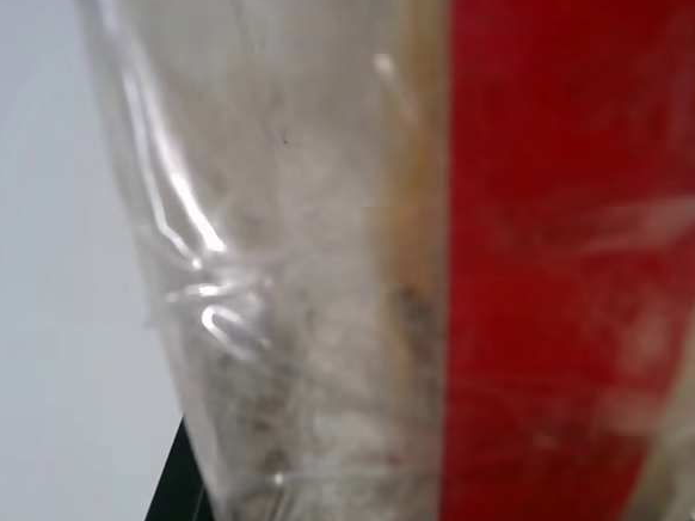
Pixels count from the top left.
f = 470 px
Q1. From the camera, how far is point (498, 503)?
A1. 0.068 m.

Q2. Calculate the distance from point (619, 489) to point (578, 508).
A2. Straight line: 0.008 m.

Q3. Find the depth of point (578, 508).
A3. Somewhere near 0.068 m.

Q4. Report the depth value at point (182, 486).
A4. About 0.073 m from the camera.

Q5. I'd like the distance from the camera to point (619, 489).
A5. 0.071 m or so.

